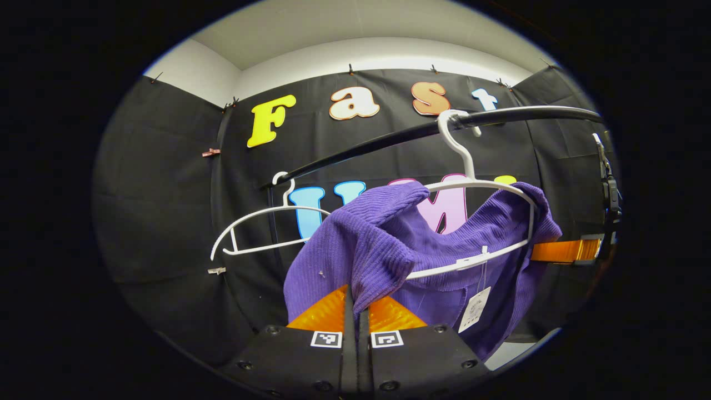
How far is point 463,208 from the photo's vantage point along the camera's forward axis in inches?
24.98

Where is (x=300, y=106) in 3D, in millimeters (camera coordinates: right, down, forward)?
(-278, -564, 766)

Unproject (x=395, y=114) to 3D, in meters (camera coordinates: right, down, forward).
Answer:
(0.195, -0.475, 0.727)

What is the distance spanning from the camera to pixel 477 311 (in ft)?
0.567

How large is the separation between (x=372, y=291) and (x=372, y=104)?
882mm

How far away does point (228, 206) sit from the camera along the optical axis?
30.09 inches

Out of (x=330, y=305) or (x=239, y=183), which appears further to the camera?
(x=239, y=183)

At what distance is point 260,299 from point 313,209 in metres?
0.772

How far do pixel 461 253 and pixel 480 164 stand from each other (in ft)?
2.333

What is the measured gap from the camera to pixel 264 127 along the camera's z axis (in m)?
0.769

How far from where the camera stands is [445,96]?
0.692 m

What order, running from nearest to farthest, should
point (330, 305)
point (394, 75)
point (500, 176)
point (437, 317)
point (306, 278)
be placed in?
point (330, 305) → point (306, 278) → point (437, 317) → point (500, 176) → point (394, 75)

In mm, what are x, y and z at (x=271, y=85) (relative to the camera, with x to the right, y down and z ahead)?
(-544, -876, 830)

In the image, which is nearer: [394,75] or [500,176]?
[500,176]

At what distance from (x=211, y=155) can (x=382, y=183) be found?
96.2 cm

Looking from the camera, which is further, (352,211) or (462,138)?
(462,138)

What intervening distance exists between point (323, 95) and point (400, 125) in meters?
0.448

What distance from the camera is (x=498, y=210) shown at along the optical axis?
195 millimetres

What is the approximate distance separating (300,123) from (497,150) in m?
1.006

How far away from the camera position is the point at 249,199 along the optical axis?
76.7 centimetres

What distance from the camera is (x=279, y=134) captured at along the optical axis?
76.4 centimetres

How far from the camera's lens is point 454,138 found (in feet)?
2.204

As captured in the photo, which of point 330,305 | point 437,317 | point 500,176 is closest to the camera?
point 330,305
